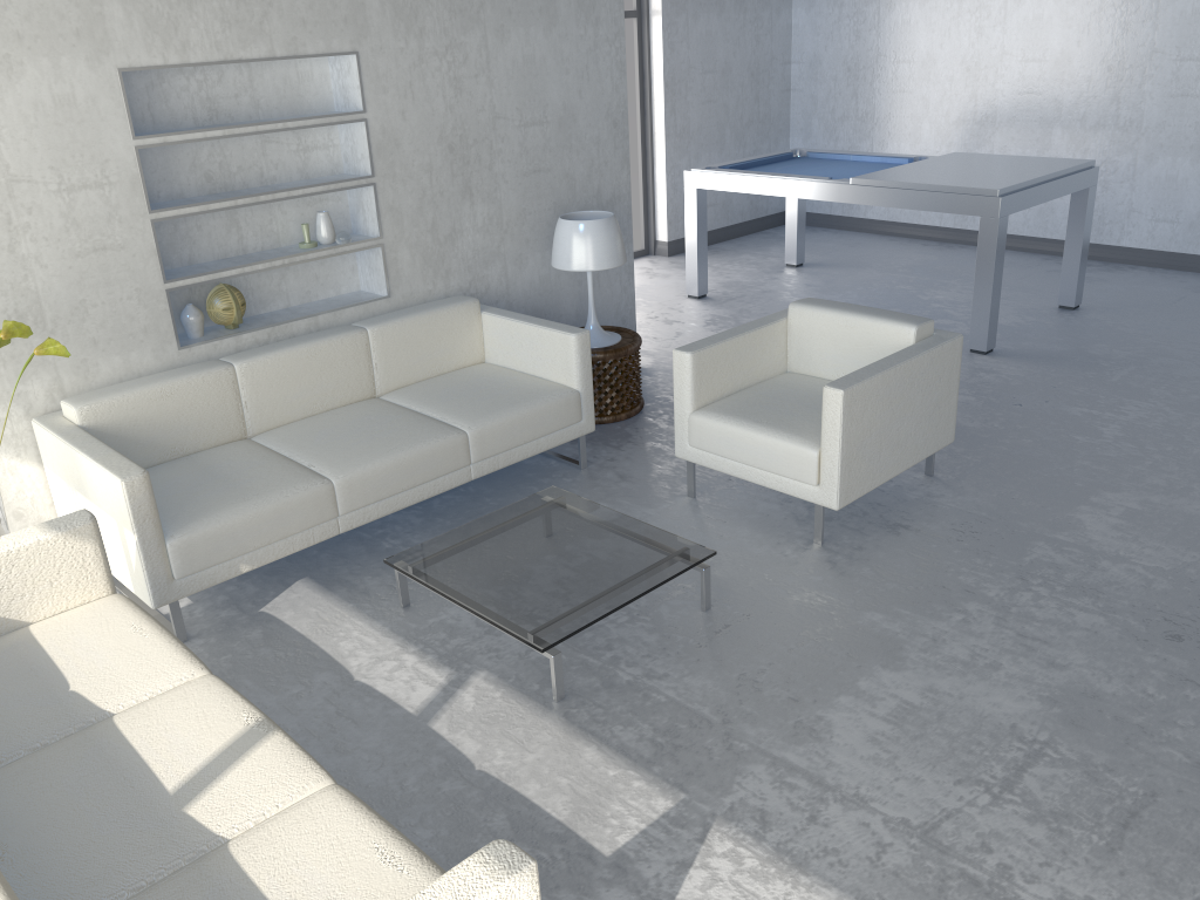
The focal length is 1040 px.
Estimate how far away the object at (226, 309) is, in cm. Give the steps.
Edge pixels: (227, 283), (227, 328)
Physical size ≈ 17.5 cm
Size in pixels = 328 - 283 = 45 px
Distance from the camera = focal length · physical size / size in pixels = 1040 · 17.5 / 45 = 404.4 cm
